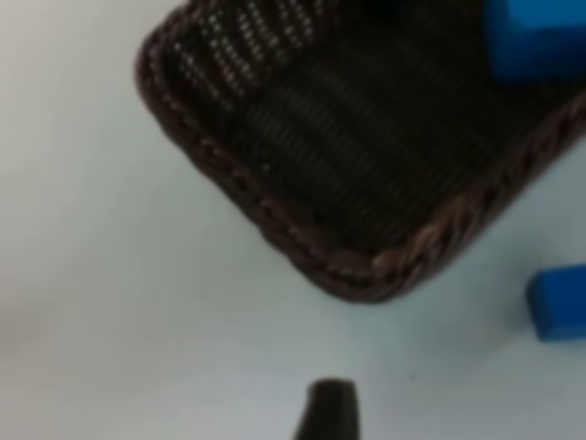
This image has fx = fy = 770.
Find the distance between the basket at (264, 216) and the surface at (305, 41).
About 0.143 meters.
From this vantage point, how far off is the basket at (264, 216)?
About 0.353 meters.
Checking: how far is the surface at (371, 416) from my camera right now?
About 0.376 meters.
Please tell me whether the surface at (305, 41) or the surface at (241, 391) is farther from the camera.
The surface at (305, 41).
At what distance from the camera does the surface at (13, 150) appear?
About 0.457 meters.
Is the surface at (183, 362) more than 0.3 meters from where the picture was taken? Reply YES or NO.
YES.
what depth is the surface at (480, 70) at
About 0.434 meters.
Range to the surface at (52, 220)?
About 0.436 meters.
